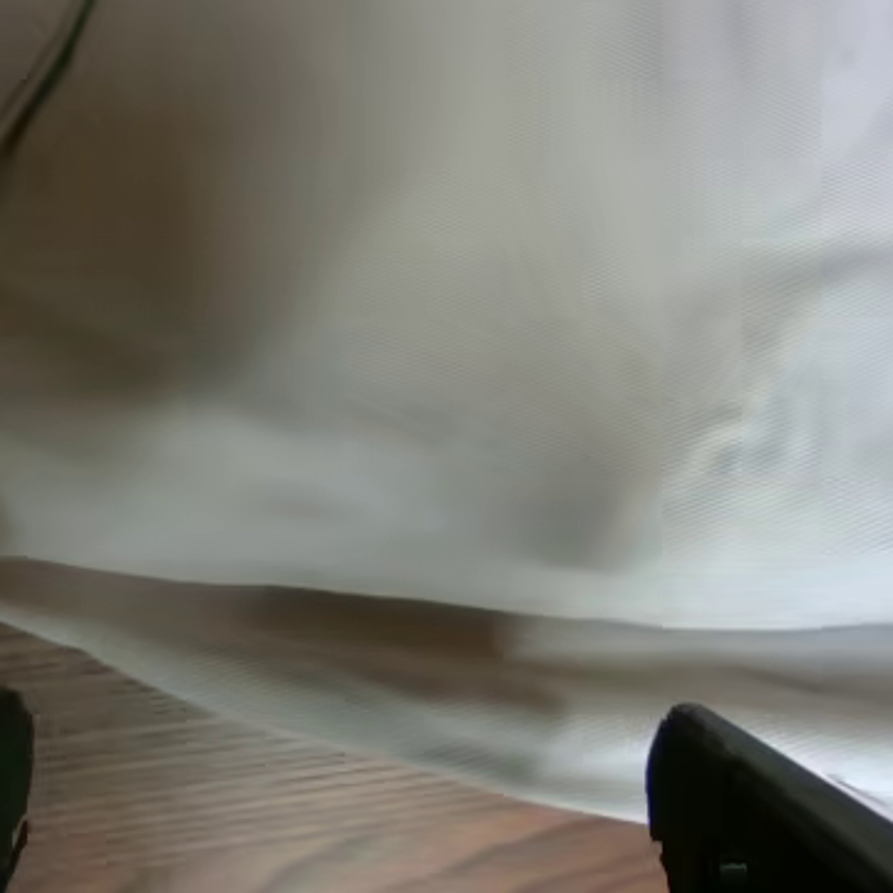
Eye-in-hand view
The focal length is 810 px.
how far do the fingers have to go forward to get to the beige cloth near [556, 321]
0.060 m.
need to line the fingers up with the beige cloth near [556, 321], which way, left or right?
Right.
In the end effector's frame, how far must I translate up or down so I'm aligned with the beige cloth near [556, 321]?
Up: 0.032 m.
